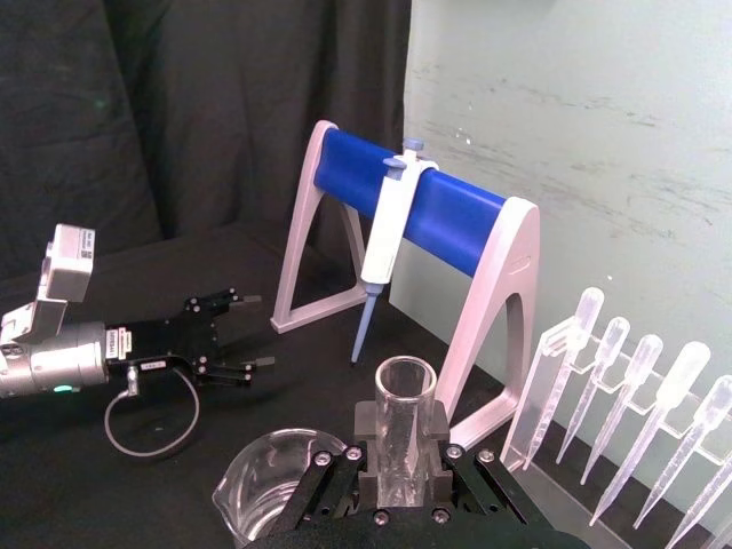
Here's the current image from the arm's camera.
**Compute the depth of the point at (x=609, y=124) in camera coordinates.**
Roughly 64.1 cm.

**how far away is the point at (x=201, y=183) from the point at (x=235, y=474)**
Roughly 63.6 cm.

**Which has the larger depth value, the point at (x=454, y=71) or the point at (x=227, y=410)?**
The point at (x=454, y=71).

